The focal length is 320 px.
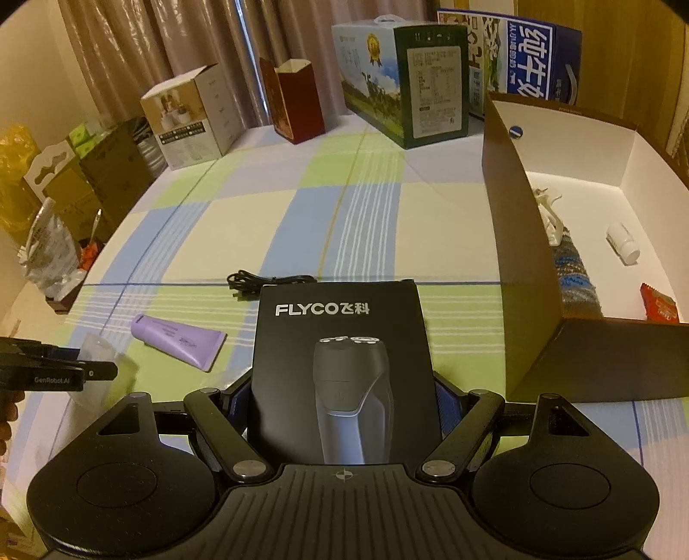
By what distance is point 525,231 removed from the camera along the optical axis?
195 mm

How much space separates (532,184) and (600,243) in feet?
0.416

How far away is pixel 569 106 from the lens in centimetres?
28.3

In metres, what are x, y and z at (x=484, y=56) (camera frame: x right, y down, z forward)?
(0.243, -0.418, 0.401)

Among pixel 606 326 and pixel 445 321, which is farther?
pixel 445 321

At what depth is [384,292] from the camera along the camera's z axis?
5.30 inches

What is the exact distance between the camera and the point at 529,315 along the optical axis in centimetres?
18.2

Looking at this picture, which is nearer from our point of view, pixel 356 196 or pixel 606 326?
pixel 606 326

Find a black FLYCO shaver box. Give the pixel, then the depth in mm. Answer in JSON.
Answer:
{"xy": [340, 345], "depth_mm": 118}

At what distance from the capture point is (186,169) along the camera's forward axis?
56.7 cm

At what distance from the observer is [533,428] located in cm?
6.6

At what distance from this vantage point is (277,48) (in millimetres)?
1046

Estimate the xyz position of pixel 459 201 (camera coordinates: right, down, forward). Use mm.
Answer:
(142, -118, 365)

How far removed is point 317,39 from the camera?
40.75 inches

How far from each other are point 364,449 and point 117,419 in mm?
77

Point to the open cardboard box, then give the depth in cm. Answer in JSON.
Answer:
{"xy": [516, 241], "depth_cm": 22.5}

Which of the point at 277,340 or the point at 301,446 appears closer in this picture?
the point at 301,446

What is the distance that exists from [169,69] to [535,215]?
1672mm

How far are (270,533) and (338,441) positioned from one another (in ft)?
0.203
